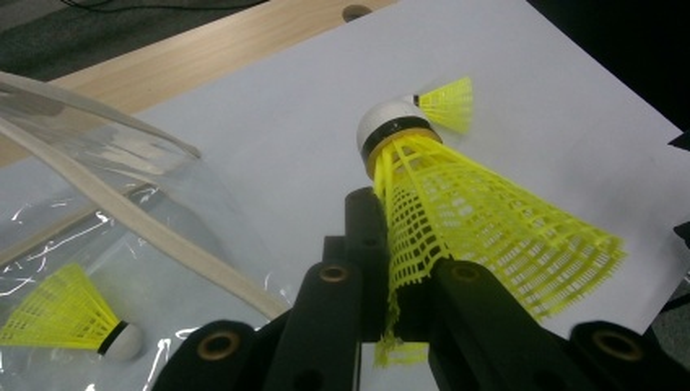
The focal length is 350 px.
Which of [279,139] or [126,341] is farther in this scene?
[279,139]

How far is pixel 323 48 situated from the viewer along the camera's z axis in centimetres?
44.4

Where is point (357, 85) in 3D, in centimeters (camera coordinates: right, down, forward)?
(1.6, -13.3, 42.8)

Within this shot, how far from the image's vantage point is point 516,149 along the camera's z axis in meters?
0.430

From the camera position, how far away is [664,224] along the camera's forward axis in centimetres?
42.0

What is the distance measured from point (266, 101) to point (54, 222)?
22.9 cm

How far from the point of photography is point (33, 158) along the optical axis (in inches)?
12.88

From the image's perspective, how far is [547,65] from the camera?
1.638ft

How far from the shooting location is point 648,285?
0.384 meters

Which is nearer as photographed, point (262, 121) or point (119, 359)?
point (119, 359)

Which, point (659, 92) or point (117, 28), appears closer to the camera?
point (659, 92)

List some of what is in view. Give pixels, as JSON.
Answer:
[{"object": "yellow mesh shuttlecock", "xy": [456, 220]}]

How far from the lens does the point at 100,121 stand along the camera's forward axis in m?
0.251

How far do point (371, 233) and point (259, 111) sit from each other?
33.8cm

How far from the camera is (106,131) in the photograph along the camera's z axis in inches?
9.85

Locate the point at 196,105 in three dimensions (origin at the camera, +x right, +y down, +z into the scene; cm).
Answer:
(-16.0, -9.7, 38.1)

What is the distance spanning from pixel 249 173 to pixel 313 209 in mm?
75

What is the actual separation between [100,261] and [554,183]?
1.582 feet
